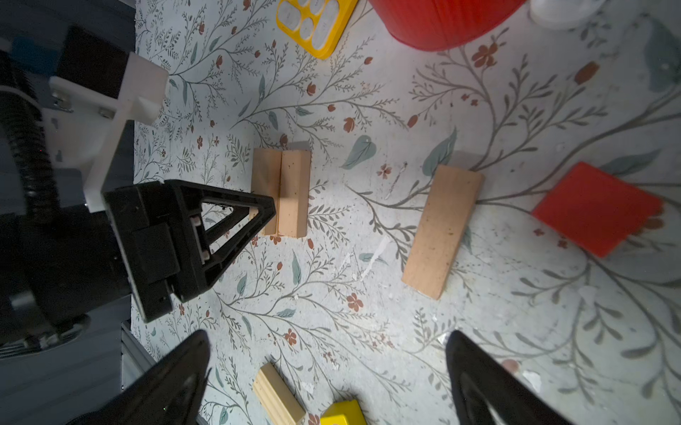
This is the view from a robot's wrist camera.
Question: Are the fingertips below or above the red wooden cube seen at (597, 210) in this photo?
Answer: below

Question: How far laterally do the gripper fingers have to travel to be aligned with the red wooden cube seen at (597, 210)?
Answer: right by 12.2 cm

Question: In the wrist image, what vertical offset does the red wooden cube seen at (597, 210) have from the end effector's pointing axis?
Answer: up by 3.8 cm

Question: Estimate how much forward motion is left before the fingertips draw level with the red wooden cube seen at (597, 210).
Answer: roughly 3.2 cm

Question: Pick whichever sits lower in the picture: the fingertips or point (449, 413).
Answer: point (449, 413)

